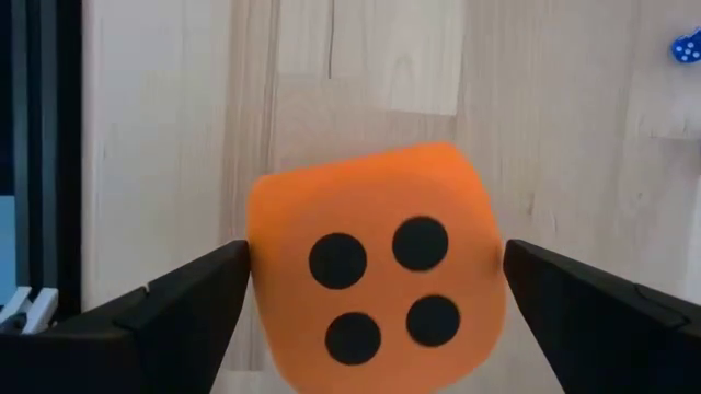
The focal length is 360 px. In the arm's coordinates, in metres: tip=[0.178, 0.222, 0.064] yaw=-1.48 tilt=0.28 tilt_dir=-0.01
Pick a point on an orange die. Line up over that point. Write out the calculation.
Orange die: at (372, 273)
Spot straight below the gripper: (383, 258)
Offset right in the image: about -0.003 m
Offset up in the image: about -0.004 m
Image right, in the arm's axes = (cos(yaw), sin(yaw)) = (cos(-1.48), sin(-1.48)) = (0.091, -0.996)
Image up, in the arm's axes = (-sin(yaw), cos(yaw)) = (0.996, 0.091)
Move = offset right * image right + offset up * image up = -0.003 * (0.091, -0.996) + (-0.004) * (0.996, 0.091) = (-0.004, 0.003) m
Goal = tip + move = (0.178, 0.222) + (-0.004, 0.003) = (0.174, 0.225) m
Distance to move = sqrt((-0.004)^2 + 0.003^2) = 0.005 m
Lined up already (within 0.02 m)? 0.005 < 0.02, so yes
